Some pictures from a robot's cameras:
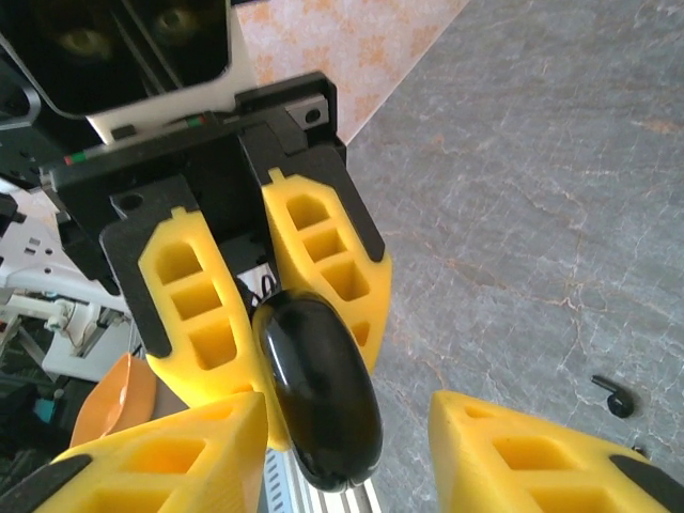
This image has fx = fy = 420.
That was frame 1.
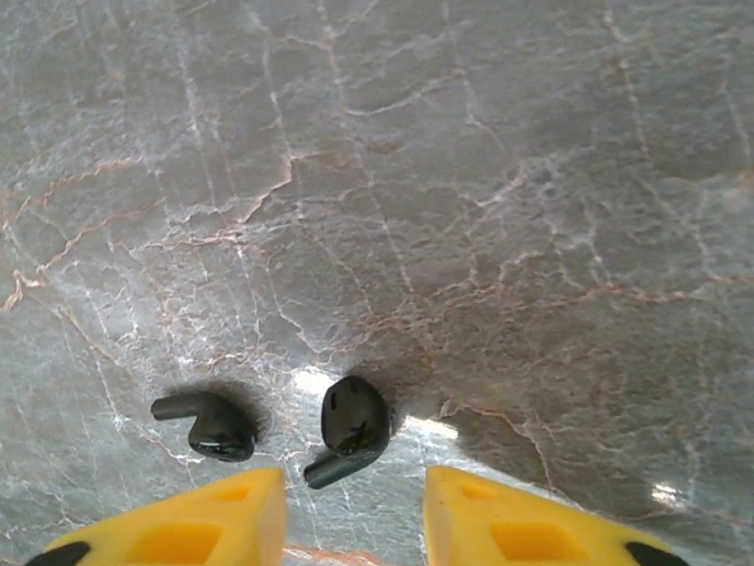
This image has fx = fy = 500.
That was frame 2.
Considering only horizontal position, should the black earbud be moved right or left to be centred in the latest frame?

right

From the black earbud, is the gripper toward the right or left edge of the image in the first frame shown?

left

